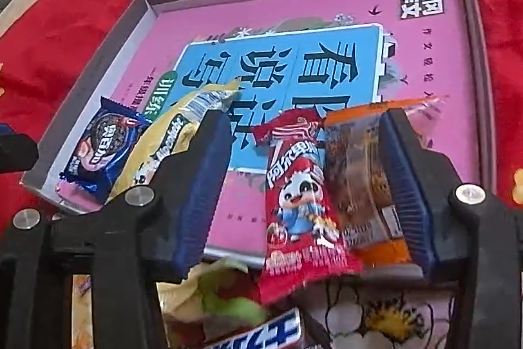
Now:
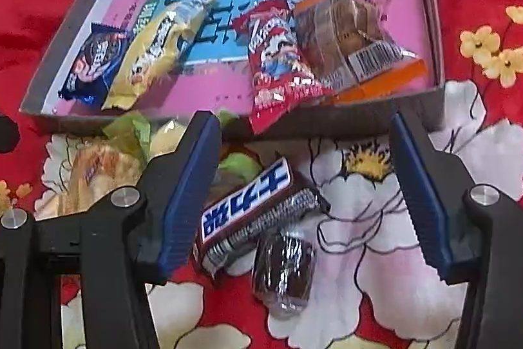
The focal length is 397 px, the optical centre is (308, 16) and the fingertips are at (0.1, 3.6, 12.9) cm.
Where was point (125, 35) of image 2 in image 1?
[135, 120]
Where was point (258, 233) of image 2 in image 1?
out of view
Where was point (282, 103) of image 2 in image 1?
[297, 272]
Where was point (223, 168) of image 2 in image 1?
[227, 315]
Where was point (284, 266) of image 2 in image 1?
out of view
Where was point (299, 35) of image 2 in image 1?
[328, 161]
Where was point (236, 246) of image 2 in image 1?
out of view
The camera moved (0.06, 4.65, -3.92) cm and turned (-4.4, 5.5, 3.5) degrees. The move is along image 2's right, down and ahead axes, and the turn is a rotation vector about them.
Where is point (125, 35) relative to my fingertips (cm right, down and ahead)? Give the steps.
Match in image 1: (135, 120)
Lens distortion: too large to triangulate
Estimated depth ≈ 27.6 cm
Right of the camera ≈ -13.8 cm
Down from the camera ≈ 1.4 cm
Offset = (right, down, depth) - fingertips = (-13.8, 1.4, 27.6) - (0.1, 3.6, 12.9) = (-13.9, -2.2, 14.7) cm
Between the fingers? no
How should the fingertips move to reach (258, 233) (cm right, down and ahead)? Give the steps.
Match in image 1: out of view, so can't triangulate
Estimated depth ≈ 16.1 cm
Right of the camera ≈ -2.3 cm
Down from the camera ≈ 9.9 cm
Offset = (right, down, depth) - fingertips = (-2.3, 9.9, 16.1) - (0.1, 3.6, 12.9) = (-2.4, 6.3, 3.2) cm
Between the fingers? no
